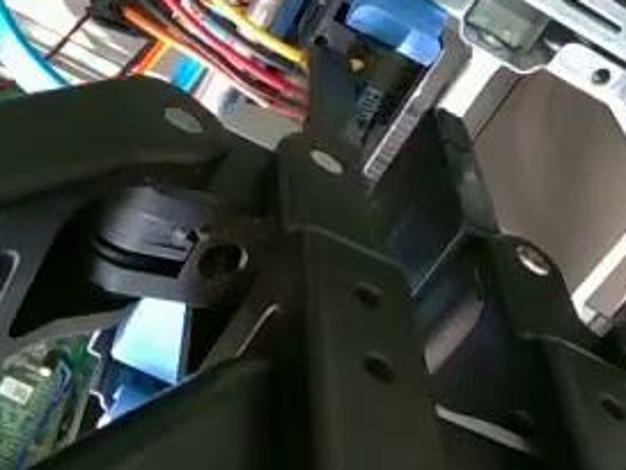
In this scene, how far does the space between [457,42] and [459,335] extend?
0.064 m

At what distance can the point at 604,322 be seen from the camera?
6.74 inches

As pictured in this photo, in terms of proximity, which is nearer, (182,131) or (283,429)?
(283,429)

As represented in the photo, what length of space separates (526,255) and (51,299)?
64 mm

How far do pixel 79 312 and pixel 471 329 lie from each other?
50 mm

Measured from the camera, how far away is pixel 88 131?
9.9 cm

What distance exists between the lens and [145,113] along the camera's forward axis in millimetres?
106

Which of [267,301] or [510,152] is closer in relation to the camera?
[267,301]

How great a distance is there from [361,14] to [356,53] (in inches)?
0.47

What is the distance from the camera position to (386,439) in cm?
7.8

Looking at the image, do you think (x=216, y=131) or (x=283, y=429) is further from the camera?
(x=216, y=131)

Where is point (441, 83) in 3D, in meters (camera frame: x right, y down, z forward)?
(0.024, -0.028, 0.168)

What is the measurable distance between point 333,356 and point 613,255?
0.101m

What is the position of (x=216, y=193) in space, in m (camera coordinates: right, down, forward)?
(-0.012, -0.005, 0.111)

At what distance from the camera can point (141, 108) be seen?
0.107 meters

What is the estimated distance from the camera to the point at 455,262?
0.131 m

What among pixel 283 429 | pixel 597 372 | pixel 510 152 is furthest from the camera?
pixel 510 152

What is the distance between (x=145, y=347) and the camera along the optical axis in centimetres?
19.6

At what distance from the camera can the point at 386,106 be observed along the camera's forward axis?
16.8cm

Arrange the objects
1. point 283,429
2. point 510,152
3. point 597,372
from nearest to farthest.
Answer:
point 283,429 → point 597,372 → point 510,152

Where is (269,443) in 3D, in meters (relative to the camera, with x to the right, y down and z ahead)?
(-0.004, 0.018, 0.081)

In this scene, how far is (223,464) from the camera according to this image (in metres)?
0.077
